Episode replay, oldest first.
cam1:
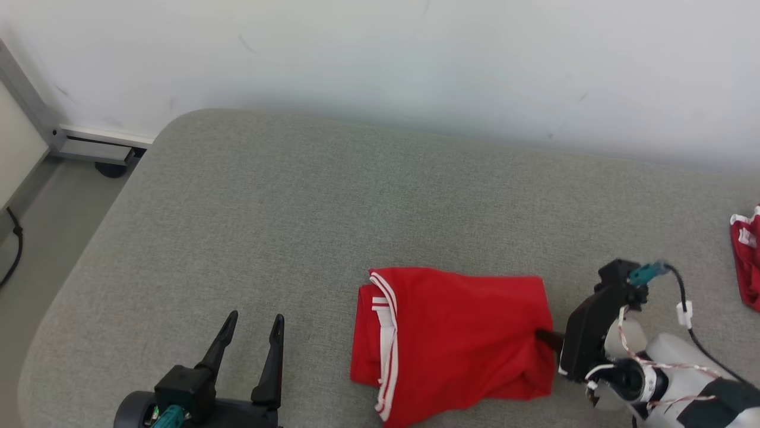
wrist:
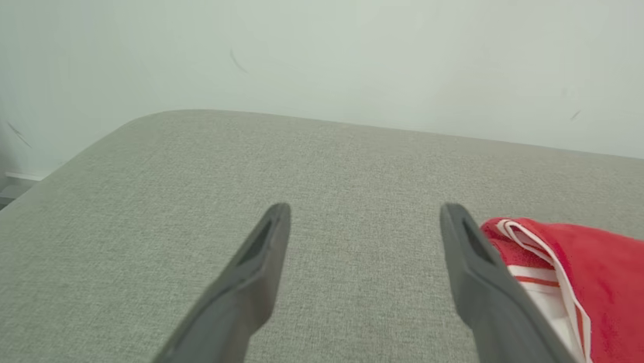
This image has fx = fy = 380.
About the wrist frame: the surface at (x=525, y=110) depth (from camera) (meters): 0.587
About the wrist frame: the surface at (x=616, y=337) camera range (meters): 0.193
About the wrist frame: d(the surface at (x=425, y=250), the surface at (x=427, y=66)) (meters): 0.401
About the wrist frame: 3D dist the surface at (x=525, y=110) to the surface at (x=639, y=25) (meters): 0.198
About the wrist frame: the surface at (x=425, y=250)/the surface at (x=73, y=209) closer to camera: surface at (x=425, y=250)
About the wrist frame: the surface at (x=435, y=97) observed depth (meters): 0.600
